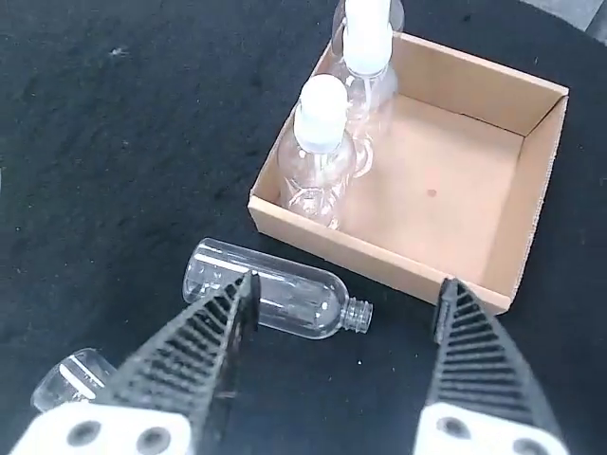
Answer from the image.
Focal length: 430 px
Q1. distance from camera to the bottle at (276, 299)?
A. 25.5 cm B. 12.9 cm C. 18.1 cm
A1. A.

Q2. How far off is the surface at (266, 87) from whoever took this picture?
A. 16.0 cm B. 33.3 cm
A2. B.

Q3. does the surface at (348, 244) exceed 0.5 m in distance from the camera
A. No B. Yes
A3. A.

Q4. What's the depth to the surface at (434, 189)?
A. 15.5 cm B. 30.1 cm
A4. B.

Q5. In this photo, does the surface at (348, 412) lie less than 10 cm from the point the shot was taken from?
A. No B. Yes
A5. A.

